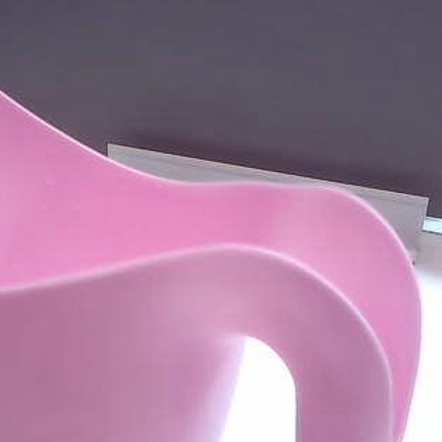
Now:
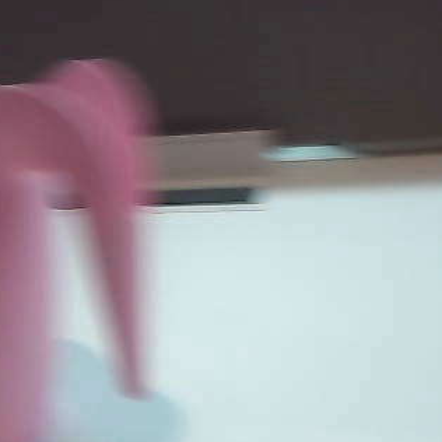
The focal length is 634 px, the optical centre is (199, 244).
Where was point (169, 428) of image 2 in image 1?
out of view
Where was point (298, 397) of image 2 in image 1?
out of view
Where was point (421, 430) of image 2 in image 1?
out of view
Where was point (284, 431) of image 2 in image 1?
out of view
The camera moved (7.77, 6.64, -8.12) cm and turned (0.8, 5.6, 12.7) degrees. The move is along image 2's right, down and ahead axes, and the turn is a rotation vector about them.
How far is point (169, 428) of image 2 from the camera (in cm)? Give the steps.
Match in image 1: out of view, so can't triangulate
Depth ≈ 35.8 cm
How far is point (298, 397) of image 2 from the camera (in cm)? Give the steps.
Match in image 1: out of view, so can't triangulate
Depth ≈ 36.8 cm
